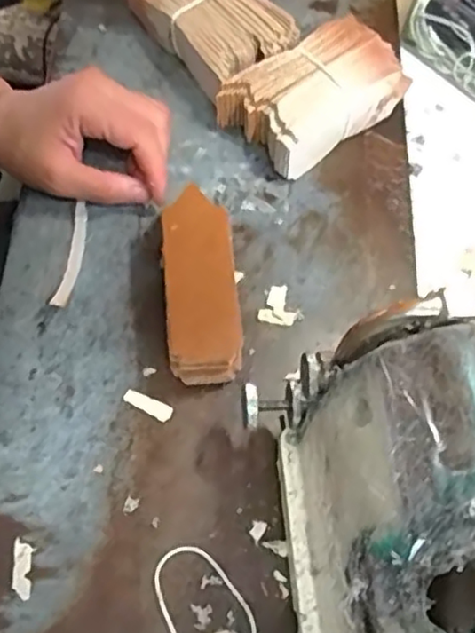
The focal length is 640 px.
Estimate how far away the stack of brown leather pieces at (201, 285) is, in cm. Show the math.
Opposite edges: (194, 184), (206, 385)
Physical size ≈ 11.7 cm
Size in pixels = sqrt((206 - 194)^2 + (385 - 184)^2) = 201 px
Distance from the camera = focal length * physical size / size in pixels = 640 * 11.7 / 201 = 37.3 cm
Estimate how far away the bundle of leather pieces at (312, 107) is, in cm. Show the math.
Opposite edges: (247, 139), (389, 43)
Physical size ≈ 11.5 cm
Size in pixels = sqrt((389 - 247)^2 + (139 - 43)^2) = 171 px
Distance from the camera = focal length * physical size / size in pixels = 640 * 11.5 / 171 = 43.0 cm
